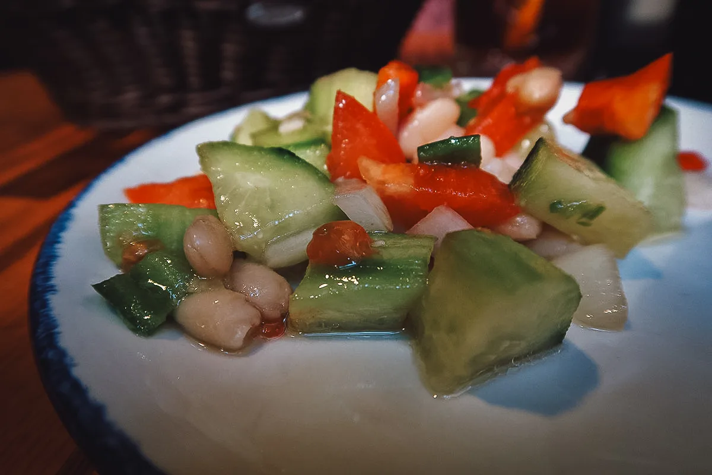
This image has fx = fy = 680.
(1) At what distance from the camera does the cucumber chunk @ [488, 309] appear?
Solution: 90 millimetres
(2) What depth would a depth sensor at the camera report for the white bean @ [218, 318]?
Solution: 100 millimetres
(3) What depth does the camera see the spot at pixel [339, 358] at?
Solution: 99 millimetres
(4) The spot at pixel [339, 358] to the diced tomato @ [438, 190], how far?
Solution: 31 millimetres
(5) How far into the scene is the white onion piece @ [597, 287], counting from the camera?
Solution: 106 millimetres
